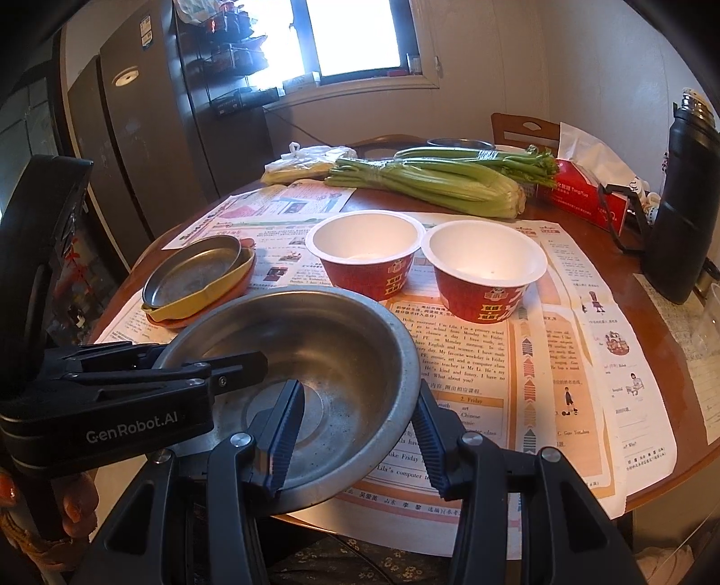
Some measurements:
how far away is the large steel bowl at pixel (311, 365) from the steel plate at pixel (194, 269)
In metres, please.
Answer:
Straight-line distance, the steel plate at pixel (194, 269) to the large steel bowl at pixel (311, 365): 0.248 metres.
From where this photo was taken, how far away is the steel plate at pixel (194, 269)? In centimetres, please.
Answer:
The estimated depth of the steel plate at pixel (194, 269) from the camera is 31.1 centimetres.
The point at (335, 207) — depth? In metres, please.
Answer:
The point at (335, 207) appears at a camera distance of 0.443 metres.
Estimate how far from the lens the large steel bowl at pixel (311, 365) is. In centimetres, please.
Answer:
The large steel bowl at pixel (311, 365) is at a depth of 16.8 centimetres.
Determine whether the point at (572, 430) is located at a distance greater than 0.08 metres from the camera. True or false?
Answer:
true
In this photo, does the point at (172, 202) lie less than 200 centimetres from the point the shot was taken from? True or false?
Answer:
true
